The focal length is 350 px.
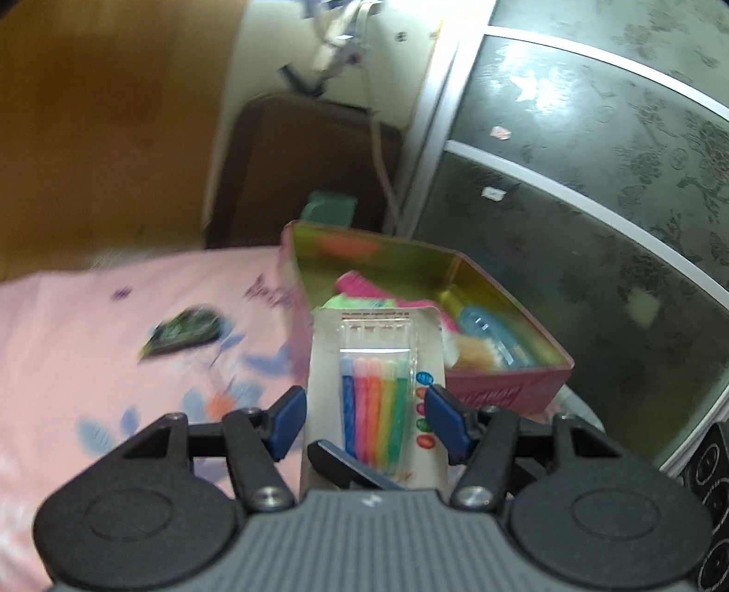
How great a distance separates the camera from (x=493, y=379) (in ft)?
0.93

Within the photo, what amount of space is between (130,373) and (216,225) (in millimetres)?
324

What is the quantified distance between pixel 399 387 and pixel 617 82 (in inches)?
23.75

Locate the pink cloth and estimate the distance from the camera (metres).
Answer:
(85, 328), 0.265 metres

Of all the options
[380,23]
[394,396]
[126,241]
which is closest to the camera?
[394,396]

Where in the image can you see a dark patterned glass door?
(596, 203)

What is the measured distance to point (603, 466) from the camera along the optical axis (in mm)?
58

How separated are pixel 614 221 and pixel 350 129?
1.527ft

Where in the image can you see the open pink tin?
[512,395]

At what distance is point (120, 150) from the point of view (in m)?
0.34

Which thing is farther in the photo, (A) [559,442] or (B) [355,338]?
(B) [355,338]

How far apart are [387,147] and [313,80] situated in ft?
0.71

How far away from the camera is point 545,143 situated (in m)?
0.50

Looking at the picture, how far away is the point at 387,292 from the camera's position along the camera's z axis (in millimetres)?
515

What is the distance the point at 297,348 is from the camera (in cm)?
29.3

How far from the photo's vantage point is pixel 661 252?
1.241 feet

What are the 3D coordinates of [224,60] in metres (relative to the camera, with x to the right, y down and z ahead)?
(-0.191, -0.323, 0.364)

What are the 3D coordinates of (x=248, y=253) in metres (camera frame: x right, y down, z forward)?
(-0.174, -0.065, 0.500)

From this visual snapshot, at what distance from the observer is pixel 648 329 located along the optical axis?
40.8 cm

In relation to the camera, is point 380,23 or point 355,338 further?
point 380,23
